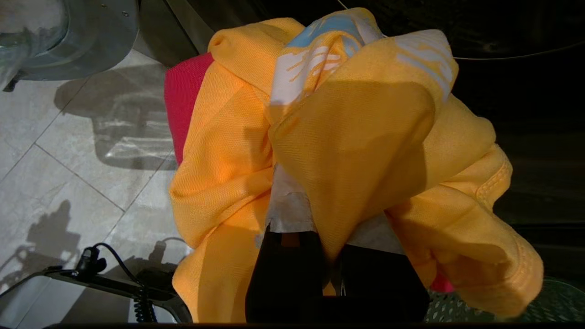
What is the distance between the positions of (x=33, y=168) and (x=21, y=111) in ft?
0.58

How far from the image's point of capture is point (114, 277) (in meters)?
0.70

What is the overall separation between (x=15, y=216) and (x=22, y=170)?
0.12 meters

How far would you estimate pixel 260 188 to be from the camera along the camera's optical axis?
0.368ft

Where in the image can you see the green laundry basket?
(548,302)

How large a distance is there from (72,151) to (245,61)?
2.907 feet

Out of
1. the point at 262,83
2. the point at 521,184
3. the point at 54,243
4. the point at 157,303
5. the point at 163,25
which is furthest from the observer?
the point at 54,243

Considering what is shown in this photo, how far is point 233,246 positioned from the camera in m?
0.11

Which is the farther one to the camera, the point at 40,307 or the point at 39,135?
the point at 39,135

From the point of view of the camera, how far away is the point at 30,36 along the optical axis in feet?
1.09

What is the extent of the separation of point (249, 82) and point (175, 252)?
0.71 metres

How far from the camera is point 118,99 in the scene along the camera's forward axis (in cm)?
81.1

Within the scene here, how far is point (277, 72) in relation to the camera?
10.4 cm

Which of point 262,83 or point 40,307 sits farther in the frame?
point 40,307

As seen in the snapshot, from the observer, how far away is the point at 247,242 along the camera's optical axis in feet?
0.35

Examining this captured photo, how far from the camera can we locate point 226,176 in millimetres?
115

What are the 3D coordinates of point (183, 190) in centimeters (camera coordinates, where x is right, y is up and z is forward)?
(-4.3, -1.0, 11.6)

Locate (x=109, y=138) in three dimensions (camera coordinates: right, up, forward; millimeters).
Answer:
(-494, 70, 788)

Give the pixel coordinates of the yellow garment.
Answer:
[365,137]
